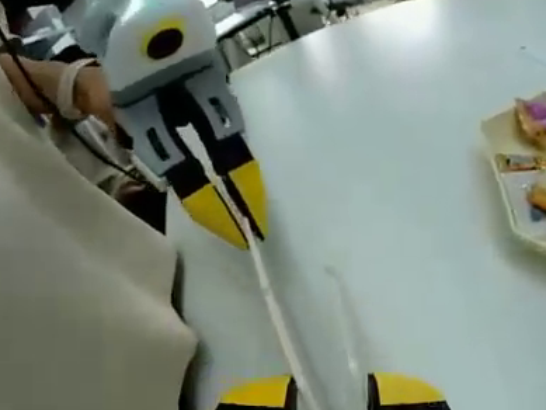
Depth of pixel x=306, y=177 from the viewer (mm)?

Close to 297 mm.

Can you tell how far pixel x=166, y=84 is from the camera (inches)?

It's roughly 7.2 in from the lens.

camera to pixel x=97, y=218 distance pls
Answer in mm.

Close to 228 mm.

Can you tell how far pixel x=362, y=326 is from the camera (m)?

Roughly 0.174 m from the viewpoint.

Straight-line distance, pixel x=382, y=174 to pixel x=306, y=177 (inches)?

I'd say 3.1 in.

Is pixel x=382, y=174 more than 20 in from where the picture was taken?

no

